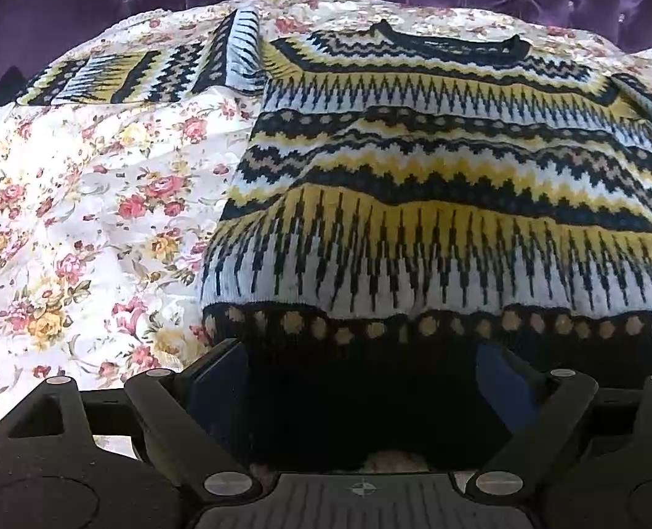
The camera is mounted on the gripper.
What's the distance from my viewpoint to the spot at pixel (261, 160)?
about 31 cm
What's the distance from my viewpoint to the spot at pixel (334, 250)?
about 23 cm
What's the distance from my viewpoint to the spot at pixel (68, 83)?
about 41 cm
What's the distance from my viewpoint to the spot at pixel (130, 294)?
about 21 cm
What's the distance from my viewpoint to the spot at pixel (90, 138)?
about 37 cm
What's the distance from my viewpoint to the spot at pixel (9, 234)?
about 33 cm
